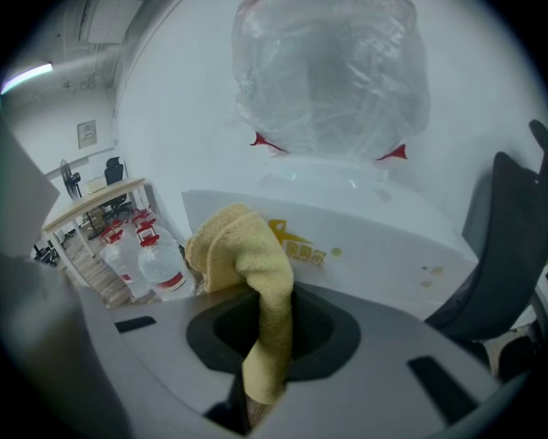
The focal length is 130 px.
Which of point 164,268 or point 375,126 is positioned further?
point 164,268

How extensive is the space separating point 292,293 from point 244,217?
0.210 ft

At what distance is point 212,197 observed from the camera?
107 mm

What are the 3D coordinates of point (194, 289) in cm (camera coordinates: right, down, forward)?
(-55.4, 48.9, 79.1)

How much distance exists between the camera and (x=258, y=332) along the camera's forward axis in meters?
0.085

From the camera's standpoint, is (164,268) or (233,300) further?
(164,268)

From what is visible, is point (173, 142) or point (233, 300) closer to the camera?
point (233, 300)

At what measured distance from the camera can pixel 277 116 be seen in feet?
0.363

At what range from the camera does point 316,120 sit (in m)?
0.097

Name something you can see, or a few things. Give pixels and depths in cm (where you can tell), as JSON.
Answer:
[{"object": "clear bottle", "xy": [332, 71]}, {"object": "yellow cloth", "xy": [249, 277], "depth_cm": 9.0}]

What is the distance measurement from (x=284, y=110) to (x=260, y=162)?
0.929 feet

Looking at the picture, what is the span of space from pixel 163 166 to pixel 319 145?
1014 mm

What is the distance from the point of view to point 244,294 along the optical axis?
0.264 ft

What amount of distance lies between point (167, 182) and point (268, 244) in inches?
39.60

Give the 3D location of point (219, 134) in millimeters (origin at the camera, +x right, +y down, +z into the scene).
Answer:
(-193, -298, 403)

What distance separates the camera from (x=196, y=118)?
16.48 inches

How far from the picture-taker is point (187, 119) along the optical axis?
0.441 meters

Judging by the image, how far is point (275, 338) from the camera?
3.24 inches
